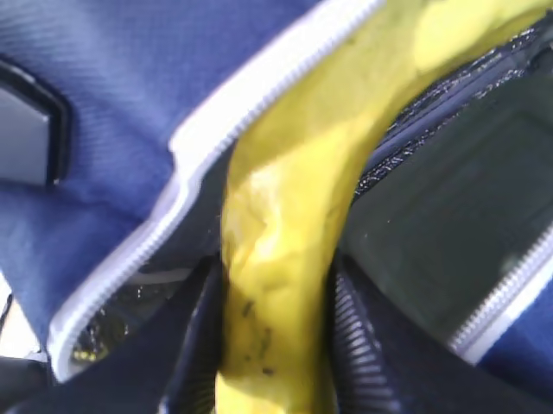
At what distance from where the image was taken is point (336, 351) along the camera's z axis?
0.336 ft

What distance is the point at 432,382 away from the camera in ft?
0.205

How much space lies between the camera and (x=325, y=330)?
10.7 centimetres

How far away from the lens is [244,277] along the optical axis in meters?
0.095

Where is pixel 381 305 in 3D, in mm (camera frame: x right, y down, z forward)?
(21, 24, 88)

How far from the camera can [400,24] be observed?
0.088 metres

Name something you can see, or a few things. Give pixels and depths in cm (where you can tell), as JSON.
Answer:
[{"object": "dull green flat panel", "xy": [441, 234]}, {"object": "yellow banana", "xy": [285, 241], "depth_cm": 9.3}]

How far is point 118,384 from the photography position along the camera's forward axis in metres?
0.062

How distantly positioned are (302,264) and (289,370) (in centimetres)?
2.6

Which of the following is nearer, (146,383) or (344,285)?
(146,383)

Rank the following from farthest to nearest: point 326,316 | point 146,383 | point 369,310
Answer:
point 326,316 → point 369,310 → point 146,383

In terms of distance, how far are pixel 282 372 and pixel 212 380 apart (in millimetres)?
16

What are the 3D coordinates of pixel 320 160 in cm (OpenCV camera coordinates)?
(0.9, -0.7, 9.2)

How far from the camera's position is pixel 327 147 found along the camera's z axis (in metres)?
0.092

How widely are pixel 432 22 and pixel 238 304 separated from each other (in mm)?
73

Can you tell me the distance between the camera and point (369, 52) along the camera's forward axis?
89 mm

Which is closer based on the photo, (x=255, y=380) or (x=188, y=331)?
(x=188, y=331)
